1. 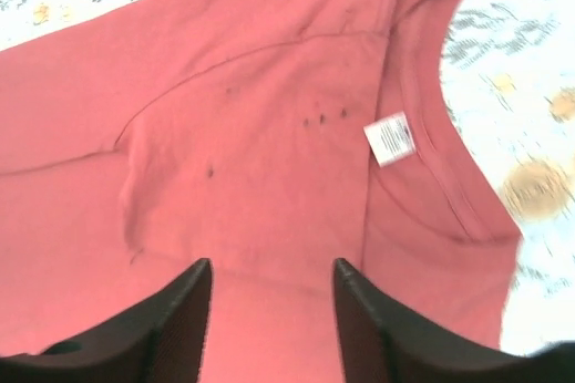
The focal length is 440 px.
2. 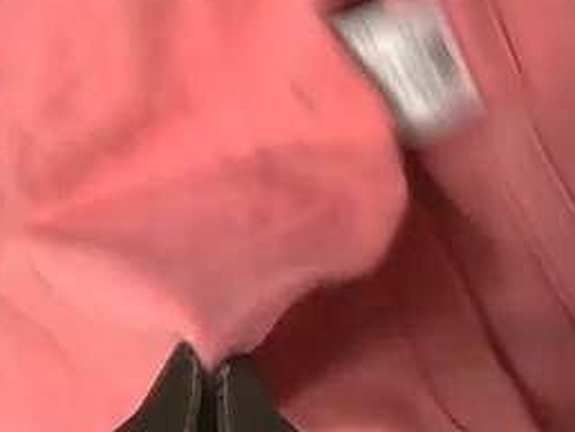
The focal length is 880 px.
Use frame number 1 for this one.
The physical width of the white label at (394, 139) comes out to 1.1 inches.
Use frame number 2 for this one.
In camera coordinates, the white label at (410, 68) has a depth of 7.6 inches.
